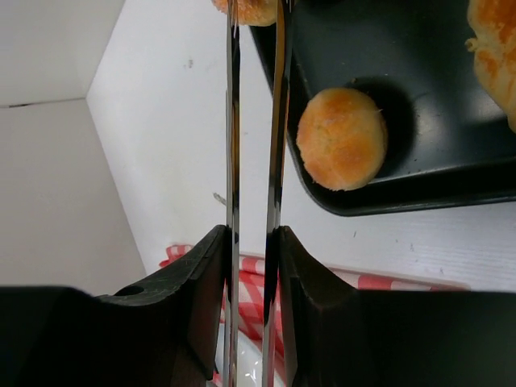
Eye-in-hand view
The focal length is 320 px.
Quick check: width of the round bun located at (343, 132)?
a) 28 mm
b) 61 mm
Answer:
b
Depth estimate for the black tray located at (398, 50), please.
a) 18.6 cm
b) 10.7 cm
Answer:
a
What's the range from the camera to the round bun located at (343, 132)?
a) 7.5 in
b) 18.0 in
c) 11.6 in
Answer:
a
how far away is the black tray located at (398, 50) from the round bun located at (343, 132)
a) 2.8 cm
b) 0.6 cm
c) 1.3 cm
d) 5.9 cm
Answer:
d
